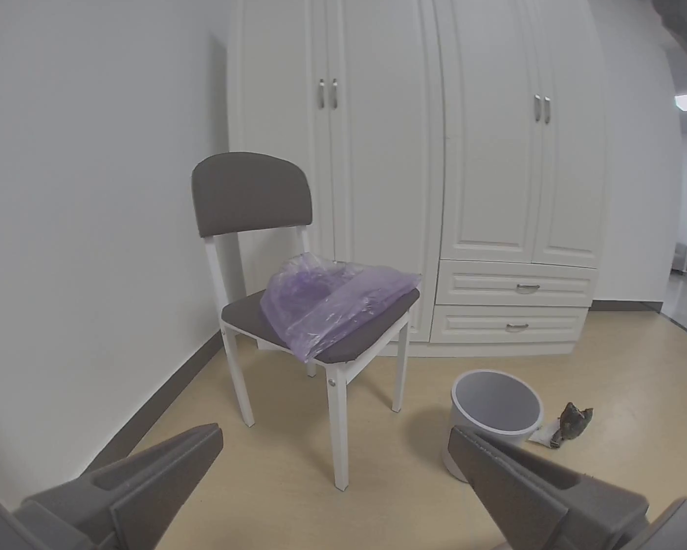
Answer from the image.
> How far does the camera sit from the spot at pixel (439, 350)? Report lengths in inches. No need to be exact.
About 42in from the camera.
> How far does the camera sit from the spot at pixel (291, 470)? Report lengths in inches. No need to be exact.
About 22in from the camera.
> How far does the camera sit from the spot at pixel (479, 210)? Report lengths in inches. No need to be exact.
About 34in from the camera.
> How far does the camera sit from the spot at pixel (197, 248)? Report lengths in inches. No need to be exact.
About 41in from the camera.
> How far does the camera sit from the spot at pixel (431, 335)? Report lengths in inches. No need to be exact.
About 41in from the camera.
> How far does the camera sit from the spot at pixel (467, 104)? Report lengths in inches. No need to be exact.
About 30in from the camera.
